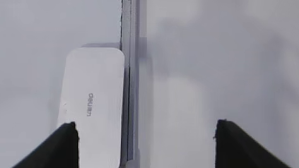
how much do we shift the wrist sideways to center the fingers on the eraser at column 91, row 112
[cm] -> Centering the tool tip on the eraser at column 91, row 112 calls for a sideways translation of 4.9 cm to the left.
Would a 11 cm advance of the TCP along its approach vector fall short of the eraser at column 91, row 112? (yes/no) -> Yes.
